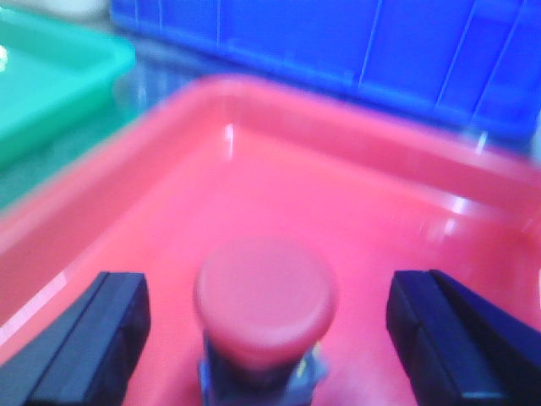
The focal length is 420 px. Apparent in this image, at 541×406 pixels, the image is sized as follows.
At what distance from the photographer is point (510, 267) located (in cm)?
23.6

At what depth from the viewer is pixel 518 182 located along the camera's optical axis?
9.48 inches

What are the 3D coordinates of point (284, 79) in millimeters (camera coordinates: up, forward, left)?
(99, 374, -14)

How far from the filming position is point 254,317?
10.9 centimetres

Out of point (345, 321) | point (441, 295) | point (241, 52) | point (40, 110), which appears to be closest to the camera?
point (441, 295)

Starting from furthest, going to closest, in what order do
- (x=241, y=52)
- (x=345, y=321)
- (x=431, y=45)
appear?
1. (x=241, y=52)
2. (x=431, y=45)
3. (x=345, y=321)

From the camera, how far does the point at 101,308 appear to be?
0.092m

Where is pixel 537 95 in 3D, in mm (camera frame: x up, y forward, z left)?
(67, 298, -190)

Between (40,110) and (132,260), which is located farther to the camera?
(40,110)

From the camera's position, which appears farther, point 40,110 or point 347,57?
point 347,57

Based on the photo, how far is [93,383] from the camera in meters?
0.071

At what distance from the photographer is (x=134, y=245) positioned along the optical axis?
21.9 cm

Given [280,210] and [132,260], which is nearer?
[132,260]

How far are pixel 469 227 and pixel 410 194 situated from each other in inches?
1.54

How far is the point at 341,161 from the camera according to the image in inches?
10.75

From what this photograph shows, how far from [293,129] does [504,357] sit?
0.219 m

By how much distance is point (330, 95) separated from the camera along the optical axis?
360 millimetres

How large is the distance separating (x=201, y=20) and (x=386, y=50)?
0.167 meters

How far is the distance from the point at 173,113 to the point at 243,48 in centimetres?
14.1

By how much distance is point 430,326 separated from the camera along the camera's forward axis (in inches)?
3.45

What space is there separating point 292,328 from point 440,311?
36 mm

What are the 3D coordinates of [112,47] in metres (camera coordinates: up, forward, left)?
(0.110, 0.327, 0.121)

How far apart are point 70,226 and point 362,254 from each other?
5.92 inches
